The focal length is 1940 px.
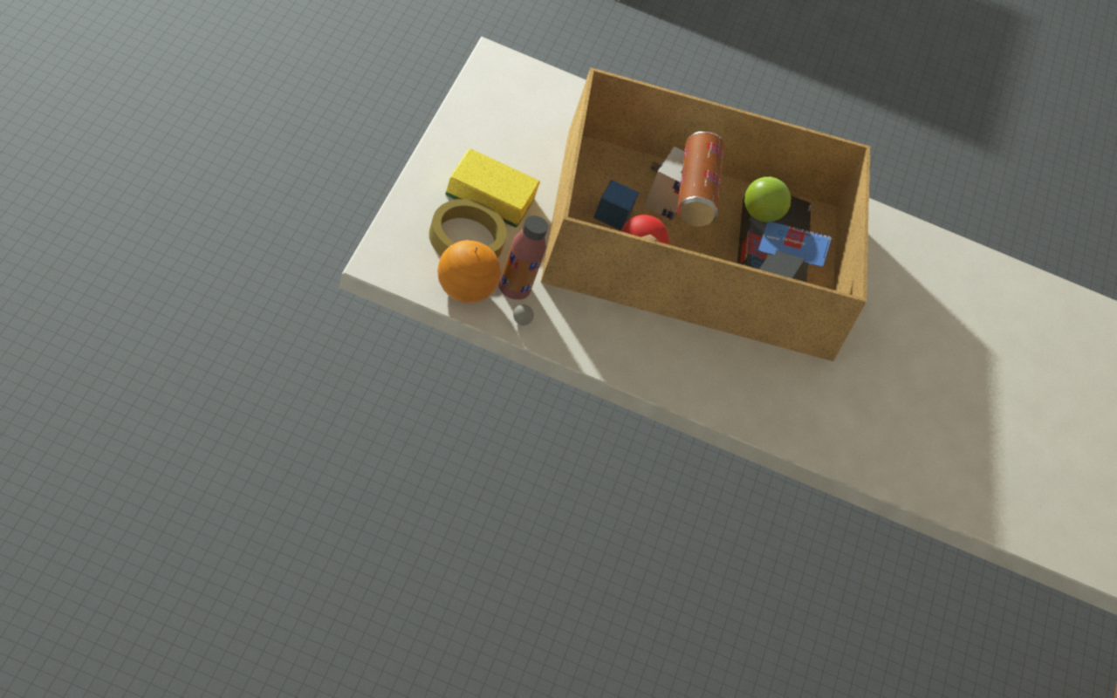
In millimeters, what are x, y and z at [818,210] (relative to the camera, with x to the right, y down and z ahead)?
(367, -195, 2727)

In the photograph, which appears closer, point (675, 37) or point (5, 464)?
point (5, 464)

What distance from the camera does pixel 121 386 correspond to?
317.4cm

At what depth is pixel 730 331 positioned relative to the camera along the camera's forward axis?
2.53 m

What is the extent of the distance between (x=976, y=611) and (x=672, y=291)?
113.3cm

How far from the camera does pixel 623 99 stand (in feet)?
8.69

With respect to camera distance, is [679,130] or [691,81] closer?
[679,130]

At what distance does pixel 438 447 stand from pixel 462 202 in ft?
2.67

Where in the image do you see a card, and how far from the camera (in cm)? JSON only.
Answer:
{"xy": [795, 242], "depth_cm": 253.4}

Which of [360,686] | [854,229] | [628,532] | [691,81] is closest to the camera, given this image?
[854,229]

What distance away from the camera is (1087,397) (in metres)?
2.62

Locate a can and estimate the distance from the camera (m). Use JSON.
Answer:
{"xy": [701, 179], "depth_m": 2.528}

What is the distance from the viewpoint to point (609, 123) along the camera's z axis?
8.801 feet

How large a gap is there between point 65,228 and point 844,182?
1416 mm

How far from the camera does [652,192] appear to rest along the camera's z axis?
2.62 metres

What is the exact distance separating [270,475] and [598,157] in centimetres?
83.3

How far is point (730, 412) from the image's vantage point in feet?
8.01

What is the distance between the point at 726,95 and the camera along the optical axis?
404.5cm

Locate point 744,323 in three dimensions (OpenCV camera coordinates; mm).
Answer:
(242, -33, 2514)
